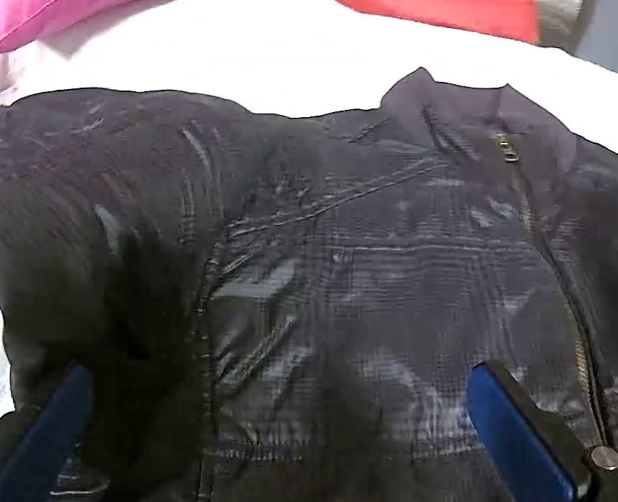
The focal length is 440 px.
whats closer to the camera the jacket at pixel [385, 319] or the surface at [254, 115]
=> the jacket at pixel [385, 319]
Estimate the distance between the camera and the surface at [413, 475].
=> 16.9 cm
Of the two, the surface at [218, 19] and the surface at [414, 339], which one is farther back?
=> the surface at [218, 19]
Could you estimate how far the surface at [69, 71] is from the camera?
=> 43.6 cm
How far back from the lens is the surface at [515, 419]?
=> 8.7 cm
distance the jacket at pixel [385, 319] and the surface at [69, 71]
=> 45.9 cm
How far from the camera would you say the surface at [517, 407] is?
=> 8.9 cm
